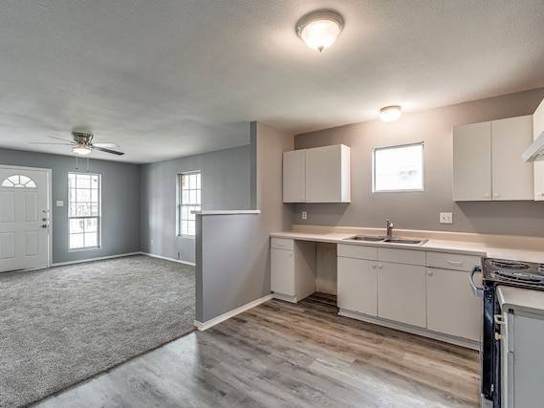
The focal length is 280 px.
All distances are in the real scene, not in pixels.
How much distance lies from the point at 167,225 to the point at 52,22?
5.41 metres

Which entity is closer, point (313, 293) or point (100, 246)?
point (313, 293)

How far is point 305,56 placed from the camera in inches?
81.8

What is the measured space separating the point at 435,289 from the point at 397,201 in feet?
3.71

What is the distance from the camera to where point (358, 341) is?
2.63 metres

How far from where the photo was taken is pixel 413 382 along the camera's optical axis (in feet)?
6.67

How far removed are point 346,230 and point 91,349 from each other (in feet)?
9.93

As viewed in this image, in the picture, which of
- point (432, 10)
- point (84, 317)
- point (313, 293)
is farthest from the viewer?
point (313, 293)

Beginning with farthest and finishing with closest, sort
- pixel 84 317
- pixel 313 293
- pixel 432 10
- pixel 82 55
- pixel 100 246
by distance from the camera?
pixel 100 246
pixel 313 293
pixel 84 317
pixel 82 55
pixel 432 10

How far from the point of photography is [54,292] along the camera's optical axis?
4.05 m

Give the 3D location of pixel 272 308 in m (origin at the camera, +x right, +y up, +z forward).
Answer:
(0.00, -1.28, 3.45)

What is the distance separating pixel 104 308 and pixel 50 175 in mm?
3899

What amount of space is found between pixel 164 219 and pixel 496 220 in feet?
20.4

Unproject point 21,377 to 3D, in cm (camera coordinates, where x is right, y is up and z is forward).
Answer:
(-185, -128, 205)

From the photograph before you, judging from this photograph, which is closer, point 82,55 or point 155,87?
point 82,55

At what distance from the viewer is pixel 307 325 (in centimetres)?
298

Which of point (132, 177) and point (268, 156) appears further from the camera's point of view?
point (132, 177)

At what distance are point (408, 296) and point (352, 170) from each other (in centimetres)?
167

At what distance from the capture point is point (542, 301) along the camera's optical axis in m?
1.22

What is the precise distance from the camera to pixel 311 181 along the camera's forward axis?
376 cm

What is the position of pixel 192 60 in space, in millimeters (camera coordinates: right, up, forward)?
(-597, 1078, 2110)

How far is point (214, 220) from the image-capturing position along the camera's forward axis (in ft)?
9.97

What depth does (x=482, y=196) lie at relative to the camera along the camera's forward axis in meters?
2.67
